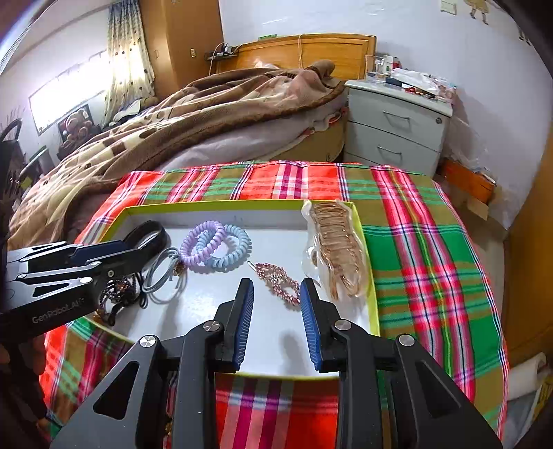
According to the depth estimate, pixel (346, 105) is 728mm from the camera.
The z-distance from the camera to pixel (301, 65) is 1016mm.
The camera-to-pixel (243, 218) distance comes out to 219mm.
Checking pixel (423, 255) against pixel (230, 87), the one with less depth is pixel (423, 255).
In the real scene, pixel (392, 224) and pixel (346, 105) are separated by 745mm, point to point.
